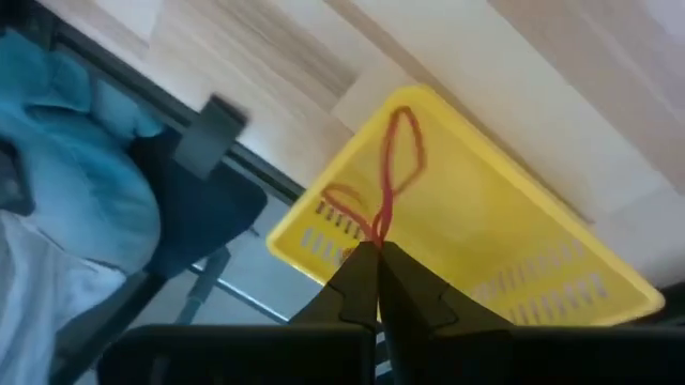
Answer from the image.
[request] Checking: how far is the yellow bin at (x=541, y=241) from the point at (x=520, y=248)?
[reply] The distance is about 1.3 cm.
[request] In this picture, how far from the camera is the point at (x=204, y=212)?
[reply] Roughly 65.7 cm from the viewpoint.
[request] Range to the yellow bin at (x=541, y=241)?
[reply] Depth: 21.1 cm.
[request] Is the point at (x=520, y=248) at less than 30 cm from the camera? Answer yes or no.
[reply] yes
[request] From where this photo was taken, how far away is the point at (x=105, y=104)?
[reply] The depth is 45.0 cm.
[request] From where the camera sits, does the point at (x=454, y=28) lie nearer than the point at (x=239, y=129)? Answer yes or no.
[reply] yes
